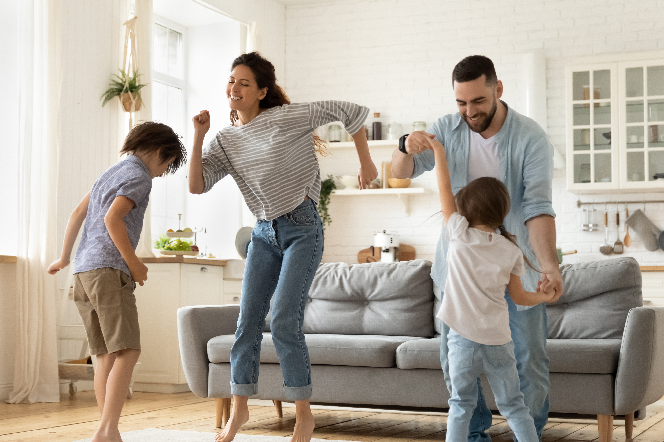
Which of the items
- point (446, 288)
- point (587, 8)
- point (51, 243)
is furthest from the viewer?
point (587, 8)

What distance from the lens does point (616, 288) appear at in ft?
10.5

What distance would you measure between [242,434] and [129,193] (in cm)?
125

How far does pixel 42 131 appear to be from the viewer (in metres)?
4.32

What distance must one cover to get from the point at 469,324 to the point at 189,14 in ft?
15.8

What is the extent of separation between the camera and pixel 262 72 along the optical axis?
2606 millimetres

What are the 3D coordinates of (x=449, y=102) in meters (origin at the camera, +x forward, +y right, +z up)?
(6.63, 0.99, 1.00)

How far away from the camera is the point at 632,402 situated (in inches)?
110

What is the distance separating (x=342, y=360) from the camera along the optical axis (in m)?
3.20

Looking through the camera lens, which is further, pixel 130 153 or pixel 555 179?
pixel 555 179

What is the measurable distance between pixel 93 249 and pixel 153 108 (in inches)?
154

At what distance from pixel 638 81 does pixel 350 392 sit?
3.93 meters

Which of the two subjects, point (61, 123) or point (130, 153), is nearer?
point (130, 153)

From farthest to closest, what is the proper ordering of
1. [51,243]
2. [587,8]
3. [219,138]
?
[587,8] > [51,243] > [219,138]

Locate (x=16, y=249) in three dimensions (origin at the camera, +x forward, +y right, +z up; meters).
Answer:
(4.20, -1.70, -0.16)

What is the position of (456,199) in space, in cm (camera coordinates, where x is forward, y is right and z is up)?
(222, 35, 6)

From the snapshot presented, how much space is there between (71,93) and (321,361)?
8.32 feet

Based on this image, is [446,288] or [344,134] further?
[344,134]

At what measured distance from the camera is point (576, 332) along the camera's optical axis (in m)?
3.24

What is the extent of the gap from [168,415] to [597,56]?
4.23 m

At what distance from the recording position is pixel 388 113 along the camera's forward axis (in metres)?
6.81

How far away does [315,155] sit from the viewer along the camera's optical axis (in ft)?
8.76

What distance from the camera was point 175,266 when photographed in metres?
4.80
